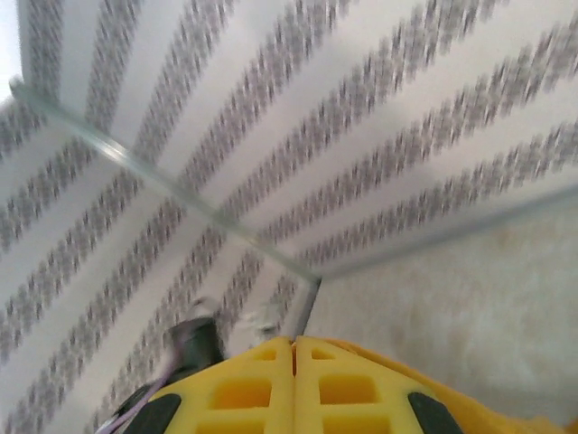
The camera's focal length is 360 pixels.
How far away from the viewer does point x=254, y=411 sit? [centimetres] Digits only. 5.8
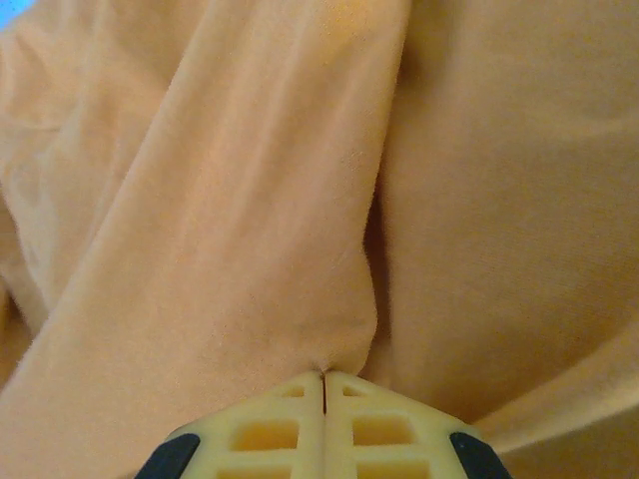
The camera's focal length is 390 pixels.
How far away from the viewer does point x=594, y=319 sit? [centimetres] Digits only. 9.3
